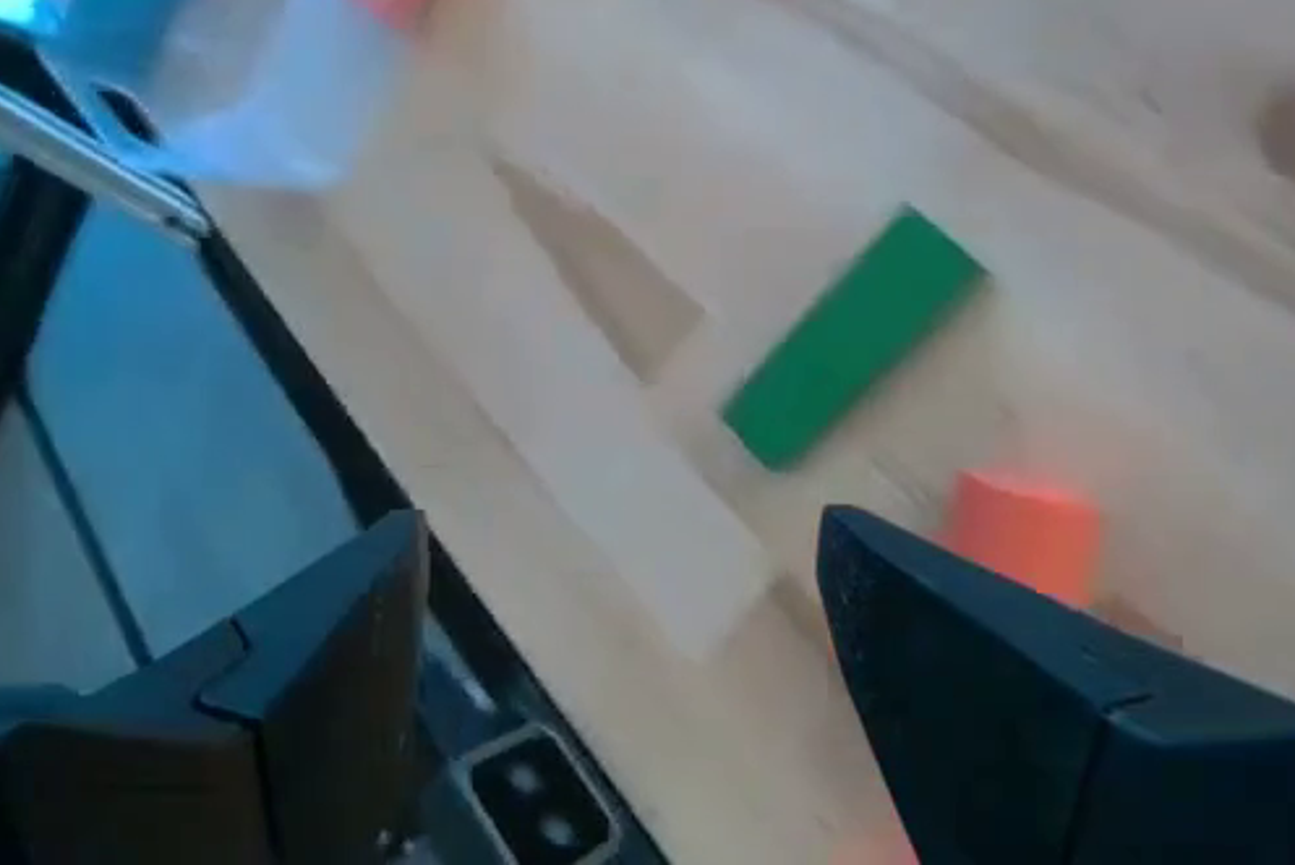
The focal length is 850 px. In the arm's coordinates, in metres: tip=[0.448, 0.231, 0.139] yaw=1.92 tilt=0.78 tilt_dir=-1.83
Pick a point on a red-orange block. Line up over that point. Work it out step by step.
Red-orange block: at (1027, 531)
Spot straight below the gripper: (939, 490)
Gap right in the image: about 0.025 m
Gap up in the image: about -0.008 m
Image right, in the arm's axes = (cos(yaw), sin(yaw)) = (cos(1.92), sin(1.92)) = (-0.342, 0.940)
Image up, in the arm's axes = (-sin(yaw), cos(yaw)) = (-0.940, -0.342)
Move = gap right * image right + gap up * image up = 0.025 * (-0.342, 0.940) + (-0.008) * (-0.940, -0.342) = (-0.001, 0.026) m
Goal = tip + move = (0.448, 0.231) + (-0.001, 0.026) = (0.447, 0.257) m
Distance to move = sqrt((-0.001)^2 + 0.026^2) = 0.026 m
Lined up before moving (within 0.02 m)? 0.026 >= 0.02, so no
